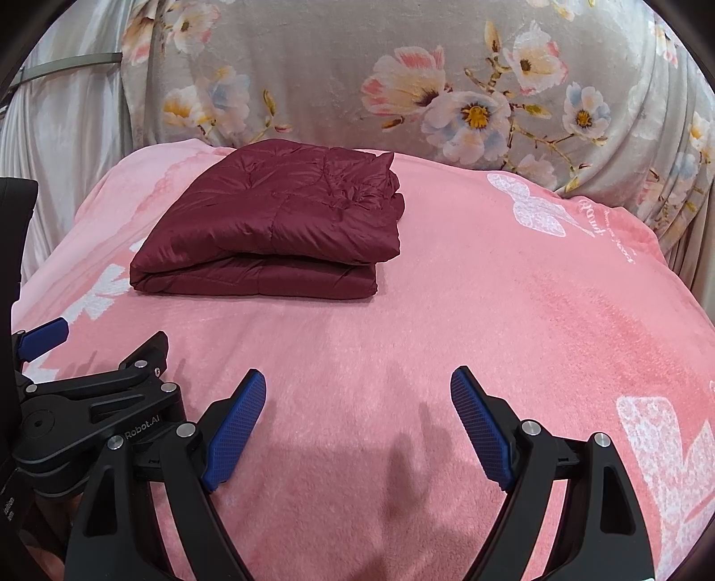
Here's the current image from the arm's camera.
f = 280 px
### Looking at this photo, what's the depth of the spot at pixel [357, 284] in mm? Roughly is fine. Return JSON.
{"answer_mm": 214}

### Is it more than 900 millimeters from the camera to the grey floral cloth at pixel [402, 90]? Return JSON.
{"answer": false}

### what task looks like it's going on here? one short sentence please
it looks like the grippers are being used to fold a puffy piece of fabric on a bed.

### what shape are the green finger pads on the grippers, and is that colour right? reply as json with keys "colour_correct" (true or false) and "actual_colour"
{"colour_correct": false, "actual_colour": "blue"}

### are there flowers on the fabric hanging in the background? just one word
yes

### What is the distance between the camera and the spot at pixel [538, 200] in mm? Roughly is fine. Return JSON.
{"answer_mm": 499}

